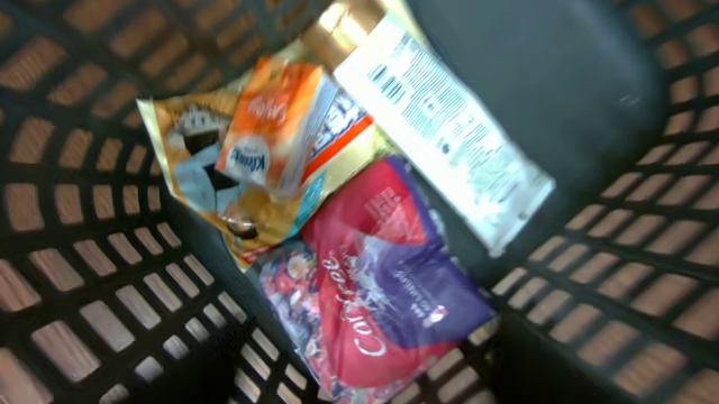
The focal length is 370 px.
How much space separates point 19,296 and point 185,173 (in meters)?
0.101

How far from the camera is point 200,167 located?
228 millimetres

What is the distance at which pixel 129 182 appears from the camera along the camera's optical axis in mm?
225

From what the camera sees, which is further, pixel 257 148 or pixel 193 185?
pixel 193 185

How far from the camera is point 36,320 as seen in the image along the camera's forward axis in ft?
0.463

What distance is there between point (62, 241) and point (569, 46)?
353mm

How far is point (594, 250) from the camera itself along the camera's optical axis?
0.230m

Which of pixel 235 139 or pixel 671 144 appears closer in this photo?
pixel 235 139

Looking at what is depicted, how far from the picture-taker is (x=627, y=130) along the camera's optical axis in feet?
0.932

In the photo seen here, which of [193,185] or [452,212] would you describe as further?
[452,212]

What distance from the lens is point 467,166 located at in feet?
0.814

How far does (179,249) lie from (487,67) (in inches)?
10.42

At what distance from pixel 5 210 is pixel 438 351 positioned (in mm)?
232

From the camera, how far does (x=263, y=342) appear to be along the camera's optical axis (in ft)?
0.844

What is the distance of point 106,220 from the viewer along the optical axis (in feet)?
0.671

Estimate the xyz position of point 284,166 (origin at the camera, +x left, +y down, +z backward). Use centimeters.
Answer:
(4.2, -2.0, -20.3)

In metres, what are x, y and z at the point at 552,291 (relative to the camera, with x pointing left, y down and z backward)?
(-0.120, 0.055, -0.228)

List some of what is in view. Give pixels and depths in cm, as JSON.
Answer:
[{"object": "gold packet", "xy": [203, 168], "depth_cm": 22.9}, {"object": "long white tube", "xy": [444, 125], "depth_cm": 23.4}]
